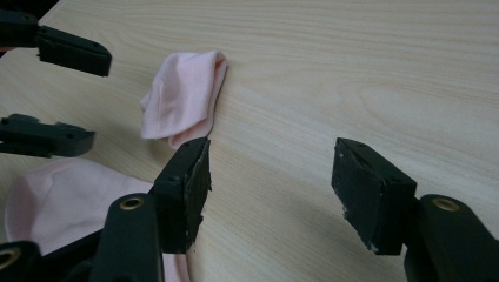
Give the depth of the small sock @ (x=183, y=98) relative to the camera. No need to be exact.
Answer: 8 inches.
How wide should I open the fingers to get around the small sock @ (x=183, y=98)? No need to be exact.
Answer: 2 inches.
Work out how long the small sock @ (x=183, y=98) is. No need to be exact.
Answer: 3 inches.
Please report the distance between the lens and the larger sock @ (x=58, y=199). No need to be exact.
Answer: 8 inches.
